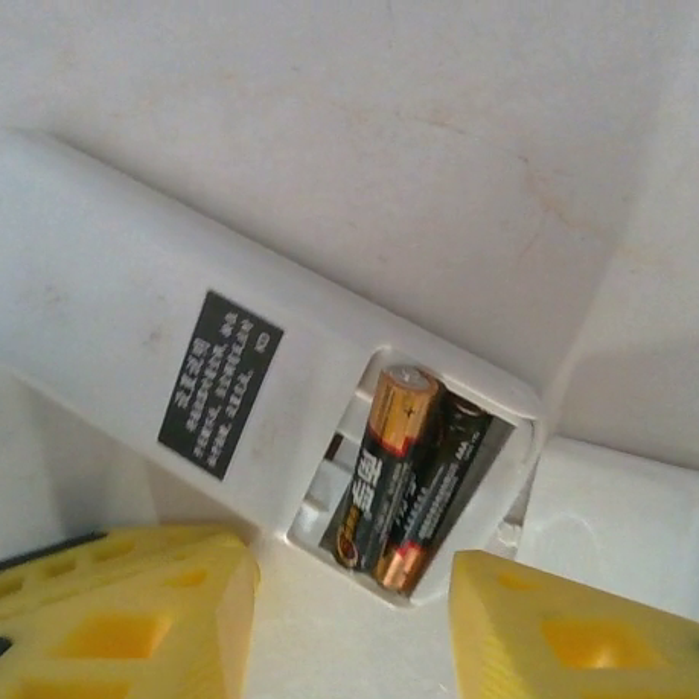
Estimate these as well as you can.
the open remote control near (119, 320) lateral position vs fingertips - left 4.8 centimetres
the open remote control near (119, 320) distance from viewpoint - 12.3 centimetres
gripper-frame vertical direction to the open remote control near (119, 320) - up
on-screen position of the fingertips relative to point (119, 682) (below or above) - above
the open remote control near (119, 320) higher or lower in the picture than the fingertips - higher
